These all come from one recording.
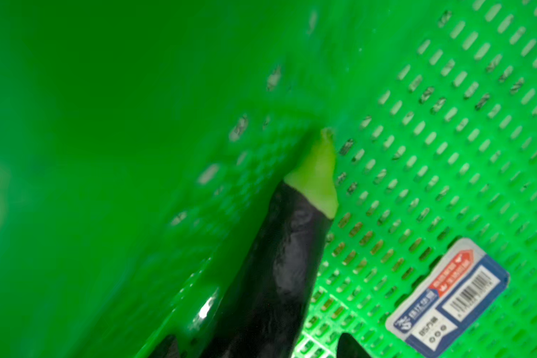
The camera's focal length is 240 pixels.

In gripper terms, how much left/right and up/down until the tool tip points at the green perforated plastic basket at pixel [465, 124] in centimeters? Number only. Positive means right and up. (+9.1, +7.1)
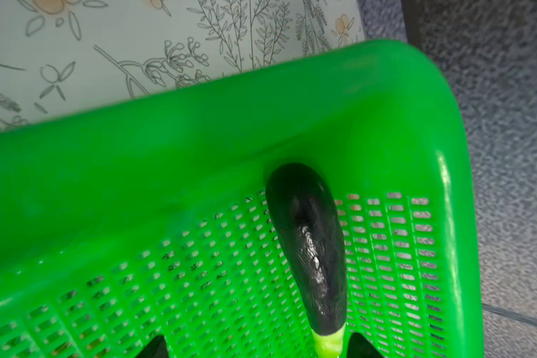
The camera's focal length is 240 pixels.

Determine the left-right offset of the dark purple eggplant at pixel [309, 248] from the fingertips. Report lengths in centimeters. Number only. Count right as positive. +3.1
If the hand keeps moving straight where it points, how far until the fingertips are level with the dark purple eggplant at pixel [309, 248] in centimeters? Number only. 5.2
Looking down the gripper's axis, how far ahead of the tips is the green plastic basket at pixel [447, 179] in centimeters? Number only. 3.9
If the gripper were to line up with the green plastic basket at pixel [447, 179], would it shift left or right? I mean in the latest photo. right
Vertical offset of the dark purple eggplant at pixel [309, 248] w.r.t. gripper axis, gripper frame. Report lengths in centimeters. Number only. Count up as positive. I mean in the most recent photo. +0.6
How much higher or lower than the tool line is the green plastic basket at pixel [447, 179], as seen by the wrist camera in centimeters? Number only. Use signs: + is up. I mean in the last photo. +5.0
